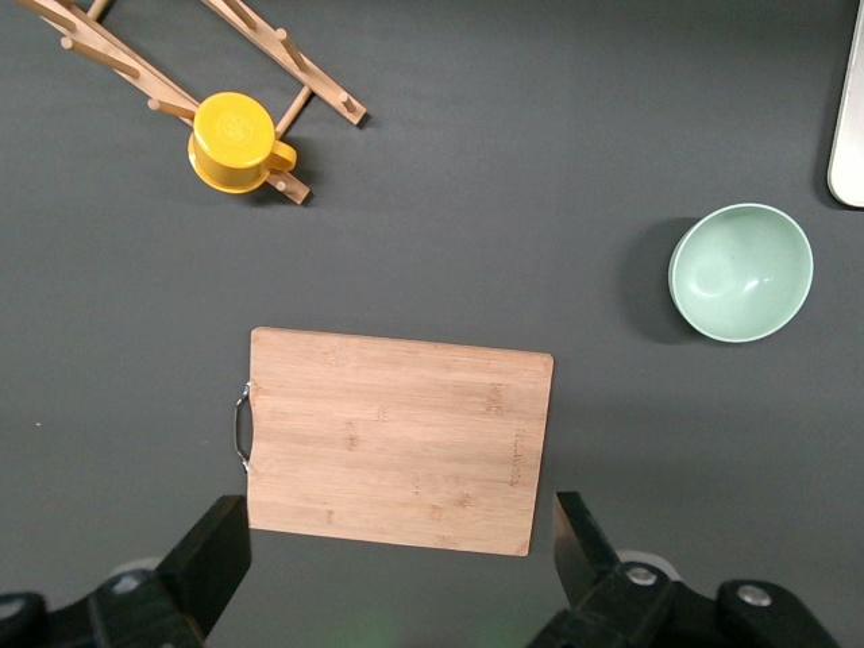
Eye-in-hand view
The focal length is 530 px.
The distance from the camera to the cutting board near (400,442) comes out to fifty-nine centimetres.
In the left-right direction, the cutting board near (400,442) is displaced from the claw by three centimetres to the left.
